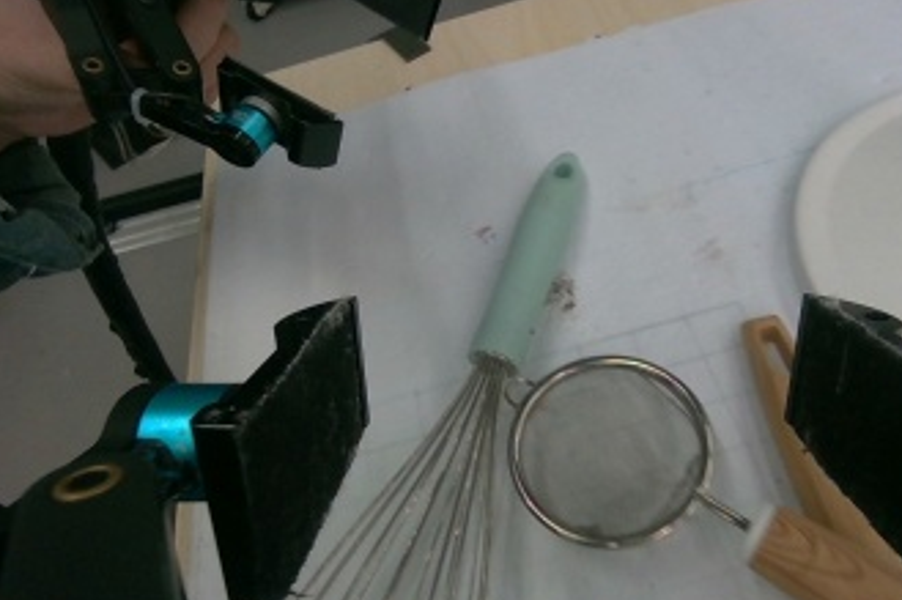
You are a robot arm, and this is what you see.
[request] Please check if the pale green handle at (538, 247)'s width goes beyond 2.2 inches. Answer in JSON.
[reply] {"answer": false}
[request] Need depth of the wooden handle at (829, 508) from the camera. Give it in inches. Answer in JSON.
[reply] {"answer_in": 7.5}
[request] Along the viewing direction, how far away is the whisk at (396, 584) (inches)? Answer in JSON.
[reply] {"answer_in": 8.4}
